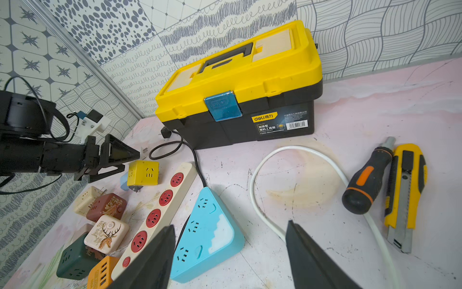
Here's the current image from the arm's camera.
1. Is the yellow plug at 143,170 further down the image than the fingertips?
no
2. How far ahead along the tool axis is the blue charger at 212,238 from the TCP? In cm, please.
10.4 centimetres
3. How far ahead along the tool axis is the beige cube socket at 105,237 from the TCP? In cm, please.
15.3 centimetres
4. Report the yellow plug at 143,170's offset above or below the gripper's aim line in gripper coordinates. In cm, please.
16.3 centimetres down
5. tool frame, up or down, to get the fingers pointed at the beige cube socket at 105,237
down
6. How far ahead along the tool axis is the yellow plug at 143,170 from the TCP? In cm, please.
28.2 centimetres
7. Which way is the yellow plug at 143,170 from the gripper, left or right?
left
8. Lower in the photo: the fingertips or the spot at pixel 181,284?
the spot at pixel 181,284
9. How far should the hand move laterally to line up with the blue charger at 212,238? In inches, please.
1.1 inches to the left
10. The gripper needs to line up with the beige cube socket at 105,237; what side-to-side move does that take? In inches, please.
10.2 inches to the left
